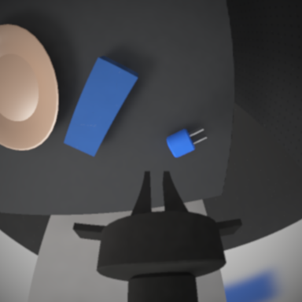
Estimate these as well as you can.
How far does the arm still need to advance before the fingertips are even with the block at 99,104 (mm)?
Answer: 47 mm
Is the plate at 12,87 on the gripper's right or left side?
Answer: Left
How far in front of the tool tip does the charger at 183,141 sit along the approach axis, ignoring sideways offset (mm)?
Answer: 49 mm
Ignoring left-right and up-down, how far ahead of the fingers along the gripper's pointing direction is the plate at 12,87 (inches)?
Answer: 2.5 in
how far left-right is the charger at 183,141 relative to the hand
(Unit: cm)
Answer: 3.4 cm to the right
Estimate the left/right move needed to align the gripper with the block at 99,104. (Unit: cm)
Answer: 5.6 cm to the left
